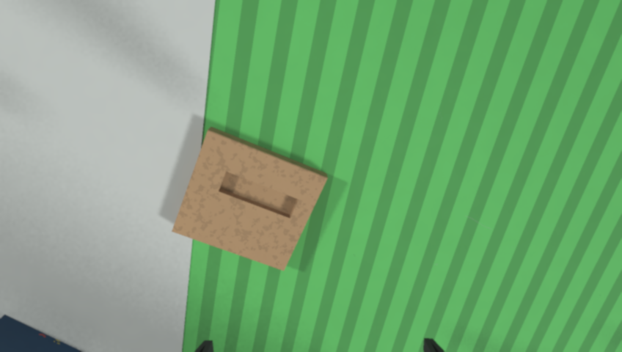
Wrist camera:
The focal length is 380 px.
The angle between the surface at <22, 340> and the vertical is 0 deg.
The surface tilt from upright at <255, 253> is 90 deg.
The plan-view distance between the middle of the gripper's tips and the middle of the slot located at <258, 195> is 4.2 centimetres.
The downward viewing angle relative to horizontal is 71 deg.
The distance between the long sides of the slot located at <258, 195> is 1.3 centimetres.
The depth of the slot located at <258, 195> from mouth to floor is 0.5 centimetres.
